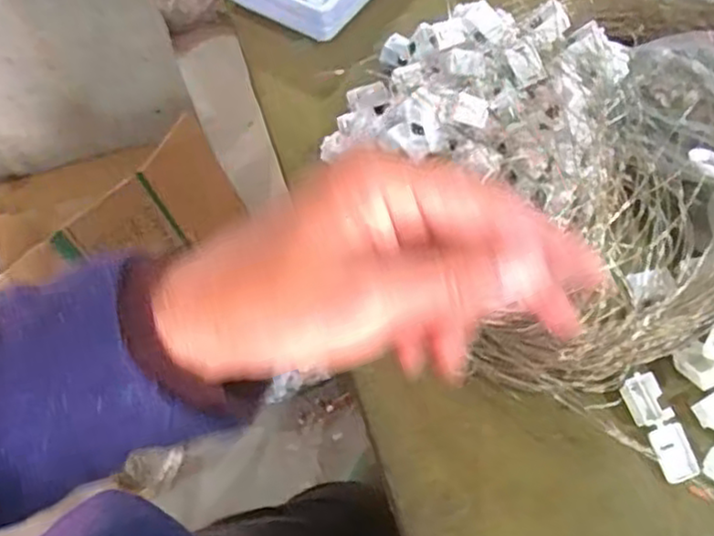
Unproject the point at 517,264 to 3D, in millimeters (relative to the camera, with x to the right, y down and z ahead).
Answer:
(52, -1, 232)

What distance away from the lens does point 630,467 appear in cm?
35.4

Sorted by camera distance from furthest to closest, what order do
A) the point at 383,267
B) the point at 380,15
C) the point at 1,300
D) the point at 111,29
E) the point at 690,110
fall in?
1. the point at 111,29
2. the point at 380,15
3. the point at 690,110
4. the point at 1,300
5. the point at 383,267

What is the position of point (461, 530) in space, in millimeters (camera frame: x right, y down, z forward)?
(51, 129, 344)

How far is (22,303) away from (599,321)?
27.1 centimetres

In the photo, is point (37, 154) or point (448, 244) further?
point (37, 154)

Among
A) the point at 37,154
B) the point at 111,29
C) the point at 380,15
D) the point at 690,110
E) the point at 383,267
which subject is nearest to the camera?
the point at 383,267

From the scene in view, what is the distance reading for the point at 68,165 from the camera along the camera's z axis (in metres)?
1.188

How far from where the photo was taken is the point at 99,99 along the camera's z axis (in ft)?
3.662

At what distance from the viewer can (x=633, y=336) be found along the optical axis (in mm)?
372

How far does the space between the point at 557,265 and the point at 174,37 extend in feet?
4.785

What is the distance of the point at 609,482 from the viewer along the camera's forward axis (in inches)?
13.84

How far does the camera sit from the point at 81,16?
0.978 meters

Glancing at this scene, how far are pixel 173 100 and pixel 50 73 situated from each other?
19.7 cm

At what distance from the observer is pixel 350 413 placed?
1109 millimetres

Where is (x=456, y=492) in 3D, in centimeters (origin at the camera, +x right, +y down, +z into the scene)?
(5.0, 11.3, 35.3)

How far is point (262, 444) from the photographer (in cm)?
106.7

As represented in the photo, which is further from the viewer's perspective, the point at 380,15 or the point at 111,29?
the point at 111,29

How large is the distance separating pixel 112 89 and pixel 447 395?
36.31 inches

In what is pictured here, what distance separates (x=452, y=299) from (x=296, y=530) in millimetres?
414

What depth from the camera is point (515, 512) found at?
348mm

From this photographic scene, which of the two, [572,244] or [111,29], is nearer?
[572,244]

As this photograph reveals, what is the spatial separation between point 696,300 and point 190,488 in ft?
2.734
